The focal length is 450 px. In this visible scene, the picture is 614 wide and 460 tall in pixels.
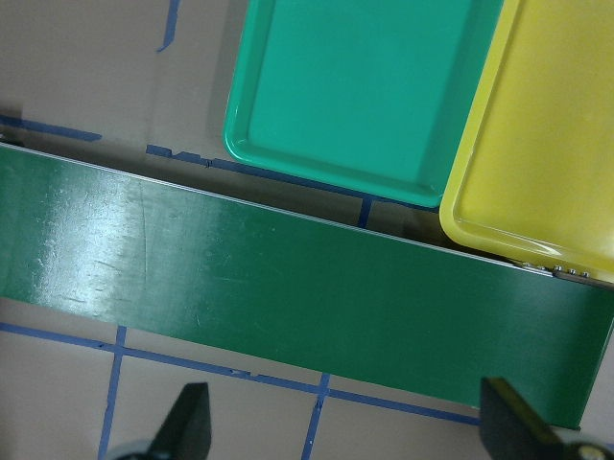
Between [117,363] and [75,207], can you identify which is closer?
[75,207]

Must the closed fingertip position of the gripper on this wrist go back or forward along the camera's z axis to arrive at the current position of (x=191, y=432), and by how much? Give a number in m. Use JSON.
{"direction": "back", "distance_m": 0.036}

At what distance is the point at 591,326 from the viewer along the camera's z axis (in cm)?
43.7

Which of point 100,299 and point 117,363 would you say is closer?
point 100,299

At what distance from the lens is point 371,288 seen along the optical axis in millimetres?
435

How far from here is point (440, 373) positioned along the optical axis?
44.7 centimetres

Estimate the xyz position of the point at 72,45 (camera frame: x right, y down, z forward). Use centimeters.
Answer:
(-25.2, -19.7, 47.3)

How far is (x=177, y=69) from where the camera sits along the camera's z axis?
0.475 meters

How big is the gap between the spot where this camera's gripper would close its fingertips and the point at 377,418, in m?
0.415

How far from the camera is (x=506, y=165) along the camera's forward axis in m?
0.482

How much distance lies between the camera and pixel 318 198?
0.493 metres

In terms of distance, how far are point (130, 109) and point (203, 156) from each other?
0.092m

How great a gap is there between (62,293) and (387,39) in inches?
16.47

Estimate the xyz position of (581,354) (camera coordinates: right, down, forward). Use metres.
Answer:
(0.271, 0.123, 0.442)

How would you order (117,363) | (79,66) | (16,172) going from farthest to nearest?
(117,363)
(79,66)
(16,172)

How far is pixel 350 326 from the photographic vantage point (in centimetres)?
44.1

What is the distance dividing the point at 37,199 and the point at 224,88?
0.708ft

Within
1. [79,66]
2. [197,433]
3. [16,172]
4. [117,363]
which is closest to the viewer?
[197,433]

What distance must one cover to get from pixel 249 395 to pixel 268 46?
39.6cm

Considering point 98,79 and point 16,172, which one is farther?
point 98,79

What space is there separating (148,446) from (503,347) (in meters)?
0.431

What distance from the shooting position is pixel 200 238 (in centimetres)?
43.1

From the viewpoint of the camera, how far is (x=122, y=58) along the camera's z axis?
18.66 inches

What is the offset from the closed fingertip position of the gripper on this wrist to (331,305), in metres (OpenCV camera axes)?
(0.010, 0.016, 0.278)

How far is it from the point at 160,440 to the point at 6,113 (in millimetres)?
509

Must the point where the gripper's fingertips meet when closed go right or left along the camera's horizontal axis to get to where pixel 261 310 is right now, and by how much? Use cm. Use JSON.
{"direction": "left", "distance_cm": 5.9}

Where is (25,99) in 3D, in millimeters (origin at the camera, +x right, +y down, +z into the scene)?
(-308, -143, 483)
